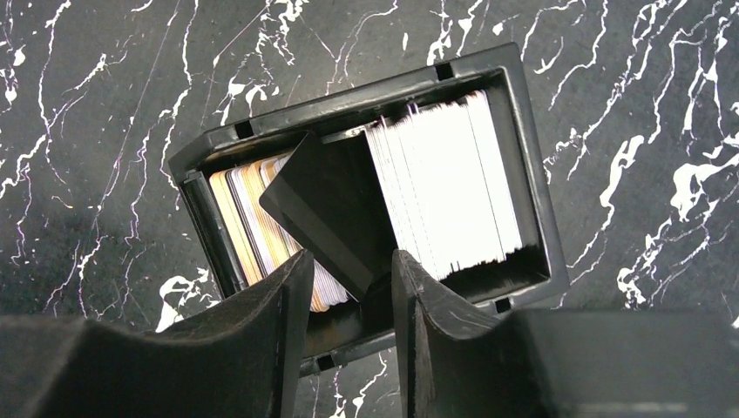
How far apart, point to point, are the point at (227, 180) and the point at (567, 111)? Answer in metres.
0.217 m
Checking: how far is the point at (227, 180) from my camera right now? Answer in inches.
7.8 in
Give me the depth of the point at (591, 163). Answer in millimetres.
254 mm
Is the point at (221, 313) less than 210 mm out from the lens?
yes
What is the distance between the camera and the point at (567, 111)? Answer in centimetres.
24.7 cm
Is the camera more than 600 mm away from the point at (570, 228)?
no
